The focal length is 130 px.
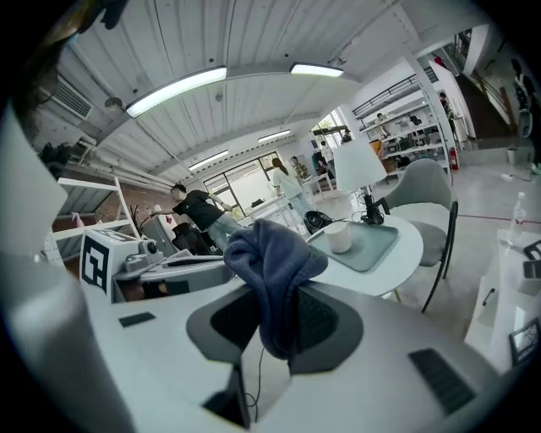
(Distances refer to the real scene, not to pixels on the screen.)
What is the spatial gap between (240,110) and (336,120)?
3.674m

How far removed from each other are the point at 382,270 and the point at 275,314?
0.353m

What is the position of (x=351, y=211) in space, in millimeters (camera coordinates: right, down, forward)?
(1409, -53, 2145)

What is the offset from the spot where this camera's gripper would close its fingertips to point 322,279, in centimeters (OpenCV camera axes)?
(15.7, 14.9, 25.5)

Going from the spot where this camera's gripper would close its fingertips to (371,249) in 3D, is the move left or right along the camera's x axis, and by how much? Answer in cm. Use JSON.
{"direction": "right", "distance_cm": 33.3}

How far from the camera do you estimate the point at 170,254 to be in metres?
1.710

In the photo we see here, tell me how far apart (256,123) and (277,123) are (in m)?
0.645

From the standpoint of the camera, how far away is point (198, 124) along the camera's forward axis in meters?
2.023

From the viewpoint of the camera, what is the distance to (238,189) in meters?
4.691

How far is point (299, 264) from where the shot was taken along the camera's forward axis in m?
0.092

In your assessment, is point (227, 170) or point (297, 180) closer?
point (297, 180)

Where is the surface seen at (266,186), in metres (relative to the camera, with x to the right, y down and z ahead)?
(-0.295, -1.095, 4.870)

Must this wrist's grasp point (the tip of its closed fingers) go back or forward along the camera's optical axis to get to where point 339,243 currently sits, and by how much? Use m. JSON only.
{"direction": "forward", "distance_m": 0.308}

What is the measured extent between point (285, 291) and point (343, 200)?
3219 mm

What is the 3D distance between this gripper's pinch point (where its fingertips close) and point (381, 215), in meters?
0.604

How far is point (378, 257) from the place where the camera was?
31.6 cm

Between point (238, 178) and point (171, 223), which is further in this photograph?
point (238, 178)

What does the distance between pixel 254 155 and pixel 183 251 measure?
4.330 meters

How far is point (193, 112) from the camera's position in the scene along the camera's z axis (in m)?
1.628

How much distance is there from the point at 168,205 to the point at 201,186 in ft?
4.686

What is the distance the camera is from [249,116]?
257.3cm

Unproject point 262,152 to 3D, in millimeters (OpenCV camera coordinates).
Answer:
(-456, -2390, 4628)

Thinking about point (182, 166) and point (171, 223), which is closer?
point (171, 223)

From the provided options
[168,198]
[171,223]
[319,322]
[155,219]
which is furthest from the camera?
[168,198]

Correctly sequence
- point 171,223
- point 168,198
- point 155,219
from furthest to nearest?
point 168,198, point 171,223, point 155,219

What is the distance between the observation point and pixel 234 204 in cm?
472.4

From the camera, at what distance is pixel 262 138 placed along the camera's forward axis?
3.348 meters
